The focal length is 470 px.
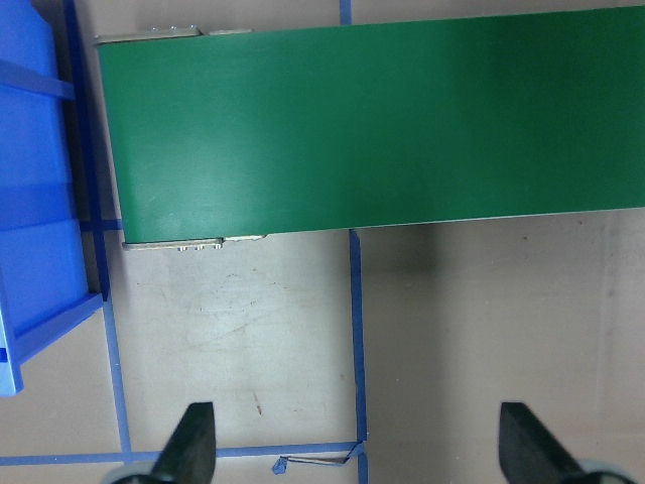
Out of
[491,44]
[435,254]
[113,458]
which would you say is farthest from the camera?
[113,458]

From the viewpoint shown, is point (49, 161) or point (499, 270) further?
point (499, 270)

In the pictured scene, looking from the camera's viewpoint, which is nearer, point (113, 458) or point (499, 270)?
point (499, 270)

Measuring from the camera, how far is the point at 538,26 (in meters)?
0.34

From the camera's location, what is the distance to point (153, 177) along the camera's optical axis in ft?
1.18

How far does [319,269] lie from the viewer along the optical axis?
17.49 inches

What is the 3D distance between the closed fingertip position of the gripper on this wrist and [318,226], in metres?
0.22

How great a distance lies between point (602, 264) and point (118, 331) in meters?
0.47

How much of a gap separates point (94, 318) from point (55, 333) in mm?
84

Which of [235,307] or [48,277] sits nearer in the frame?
[48,277]

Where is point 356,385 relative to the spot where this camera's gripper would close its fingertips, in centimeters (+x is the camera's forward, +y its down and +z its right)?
(30.3, 8.3, 1.8)

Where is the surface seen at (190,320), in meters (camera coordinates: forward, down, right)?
(0.452, 0.074, -0.130)

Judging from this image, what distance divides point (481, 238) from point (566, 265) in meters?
0.09

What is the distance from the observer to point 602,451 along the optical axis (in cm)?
47.7

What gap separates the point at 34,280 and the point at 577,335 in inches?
19.07

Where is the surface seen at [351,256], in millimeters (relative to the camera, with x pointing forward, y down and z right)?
(442, 12, 25)

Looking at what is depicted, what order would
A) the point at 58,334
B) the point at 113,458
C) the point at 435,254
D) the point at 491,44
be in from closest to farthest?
1. the point at 491,44
2. the point at 58,334
3. the point at 435,254
4. the point at 113,458

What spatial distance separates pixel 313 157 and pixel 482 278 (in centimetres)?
20.7

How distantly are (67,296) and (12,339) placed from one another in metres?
0.09

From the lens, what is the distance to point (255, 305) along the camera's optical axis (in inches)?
17.70

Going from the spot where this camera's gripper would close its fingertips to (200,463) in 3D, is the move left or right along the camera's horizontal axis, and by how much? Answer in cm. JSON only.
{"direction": "left", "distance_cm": 4.7}

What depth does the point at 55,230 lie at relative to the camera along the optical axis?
1.289ft

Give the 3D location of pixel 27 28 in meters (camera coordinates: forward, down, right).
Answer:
(0.364, -0.169, -0.233)

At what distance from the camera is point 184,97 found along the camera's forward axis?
1.148 feet

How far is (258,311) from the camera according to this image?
0.45 m

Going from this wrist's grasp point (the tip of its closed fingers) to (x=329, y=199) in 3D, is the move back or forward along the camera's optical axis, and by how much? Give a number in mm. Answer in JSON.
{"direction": "forward", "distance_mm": 201}

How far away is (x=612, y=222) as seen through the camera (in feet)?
1.44
